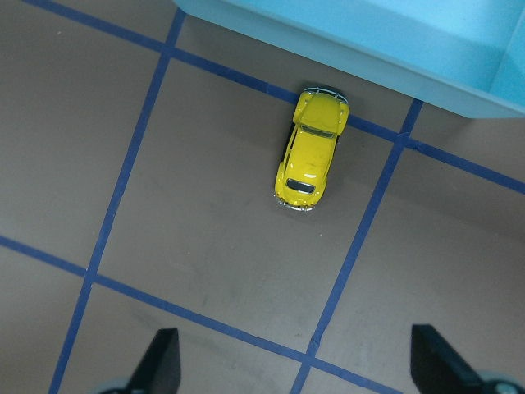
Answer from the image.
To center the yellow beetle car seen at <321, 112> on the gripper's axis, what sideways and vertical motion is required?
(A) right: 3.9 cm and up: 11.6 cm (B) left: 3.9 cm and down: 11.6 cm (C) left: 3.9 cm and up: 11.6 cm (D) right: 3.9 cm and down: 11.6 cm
(A) right: 3.9 cm and up: 11.6 cm
